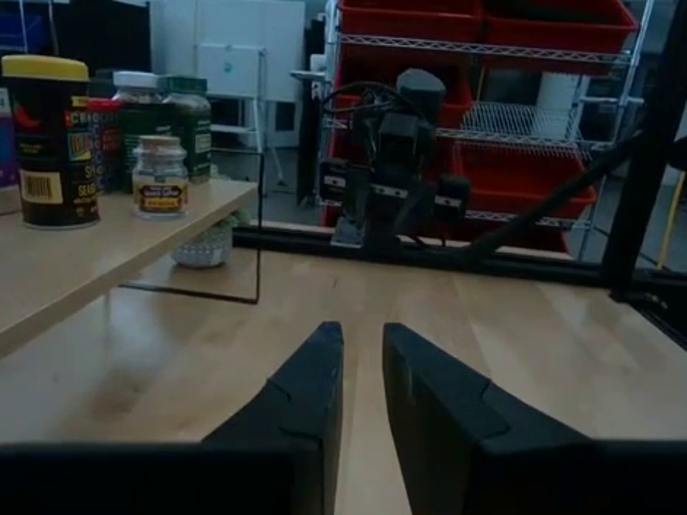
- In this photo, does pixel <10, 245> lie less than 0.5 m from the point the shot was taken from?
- yes
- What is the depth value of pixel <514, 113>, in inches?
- 91.0 in
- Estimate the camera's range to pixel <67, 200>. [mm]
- 302 mm
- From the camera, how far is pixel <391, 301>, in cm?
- 62.2 cm
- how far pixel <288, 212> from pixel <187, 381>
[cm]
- 347.2 cm
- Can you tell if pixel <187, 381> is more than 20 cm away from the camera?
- yes
